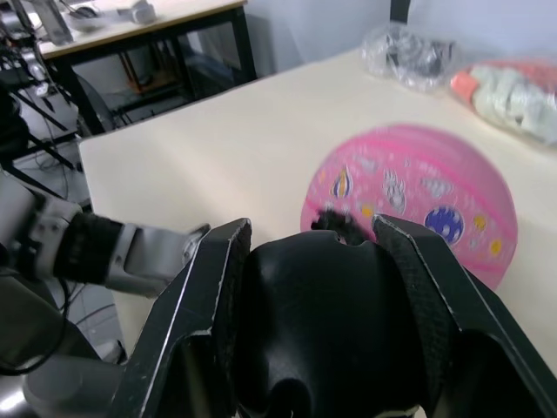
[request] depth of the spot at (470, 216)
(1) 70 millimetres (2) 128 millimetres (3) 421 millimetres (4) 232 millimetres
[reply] (4)
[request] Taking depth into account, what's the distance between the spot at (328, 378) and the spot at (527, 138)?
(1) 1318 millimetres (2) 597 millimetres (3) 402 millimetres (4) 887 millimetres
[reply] (2)
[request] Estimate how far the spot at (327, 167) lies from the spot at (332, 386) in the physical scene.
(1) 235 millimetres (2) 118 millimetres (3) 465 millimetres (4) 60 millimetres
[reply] (1)
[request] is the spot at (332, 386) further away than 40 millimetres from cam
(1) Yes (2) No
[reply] (1)
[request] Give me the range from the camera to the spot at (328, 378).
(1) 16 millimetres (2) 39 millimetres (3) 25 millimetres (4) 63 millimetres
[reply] (4)
